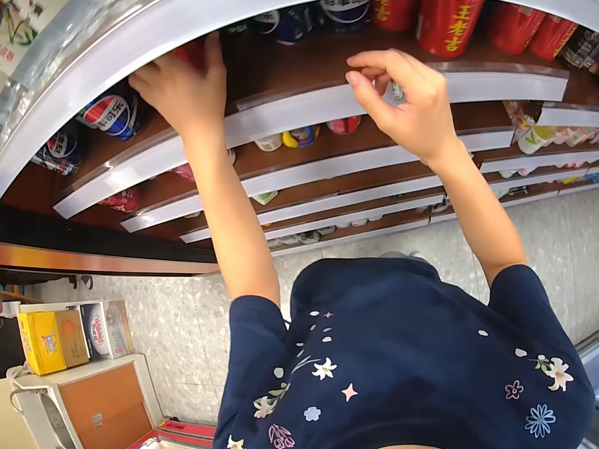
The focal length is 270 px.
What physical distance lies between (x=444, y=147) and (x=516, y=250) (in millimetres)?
182

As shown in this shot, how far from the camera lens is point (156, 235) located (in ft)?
2.527

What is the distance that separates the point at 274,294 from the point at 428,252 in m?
1.257

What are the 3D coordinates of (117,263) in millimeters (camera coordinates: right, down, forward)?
(-1322, 257, 1629)

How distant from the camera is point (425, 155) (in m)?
0.223

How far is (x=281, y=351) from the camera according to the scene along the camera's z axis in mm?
281

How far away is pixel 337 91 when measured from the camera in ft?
0.855

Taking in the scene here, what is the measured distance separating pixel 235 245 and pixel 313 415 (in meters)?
0.199

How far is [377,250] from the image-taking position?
1488 millimetres

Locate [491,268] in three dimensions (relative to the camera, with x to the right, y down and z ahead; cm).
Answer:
(26.3, 5.8, 30.3)

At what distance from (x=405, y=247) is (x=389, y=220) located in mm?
276

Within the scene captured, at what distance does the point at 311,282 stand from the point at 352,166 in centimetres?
22.7

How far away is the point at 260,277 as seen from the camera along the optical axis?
0.329m

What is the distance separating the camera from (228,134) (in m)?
0.307

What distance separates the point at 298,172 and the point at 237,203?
0.719ft

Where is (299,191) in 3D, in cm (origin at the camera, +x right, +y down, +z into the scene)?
(0.0, -9.0, 74.2)

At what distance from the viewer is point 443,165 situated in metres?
0.226

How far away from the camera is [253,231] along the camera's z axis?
0.312 m
